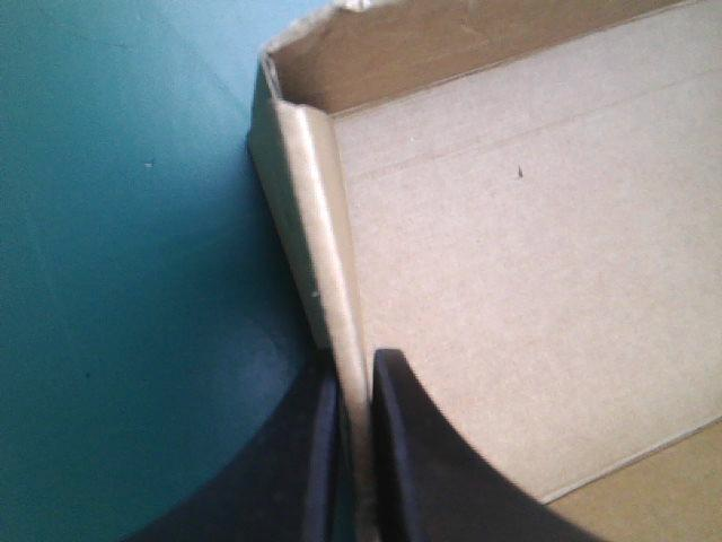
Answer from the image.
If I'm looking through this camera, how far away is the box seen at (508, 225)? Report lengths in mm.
I'd estimate 213 mm.
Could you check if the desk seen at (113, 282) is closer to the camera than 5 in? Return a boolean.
False
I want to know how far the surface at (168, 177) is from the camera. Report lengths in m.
It's 0.186 m away.
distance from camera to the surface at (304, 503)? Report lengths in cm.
That's 6.5 cm.
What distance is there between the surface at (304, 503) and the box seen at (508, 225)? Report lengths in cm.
roughly 16.5 cm
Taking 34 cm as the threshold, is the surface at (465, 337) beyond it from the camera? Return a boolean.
False
